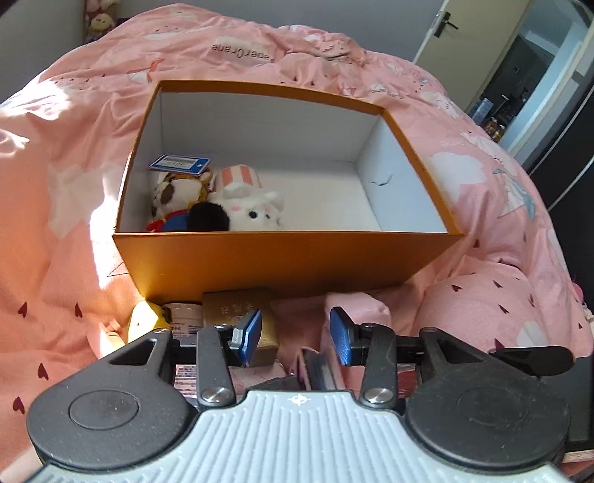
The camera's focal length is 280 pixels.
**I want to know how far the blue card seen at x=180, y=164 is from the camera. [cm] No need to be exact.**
26 centimeters

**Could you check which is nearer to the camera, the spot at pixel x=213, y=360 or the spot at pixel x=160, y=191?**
the spot at pixel x=213, y=360

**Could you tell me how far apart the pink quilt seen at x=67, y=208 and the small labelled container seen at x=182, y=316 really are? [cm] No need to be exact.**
20 centimeters

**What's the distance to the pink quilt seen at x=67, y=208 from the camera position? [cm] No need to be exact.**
24 centimeters

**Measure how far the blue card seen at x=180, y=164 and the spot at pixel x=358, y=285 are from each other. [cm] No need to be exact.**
22 centimeters

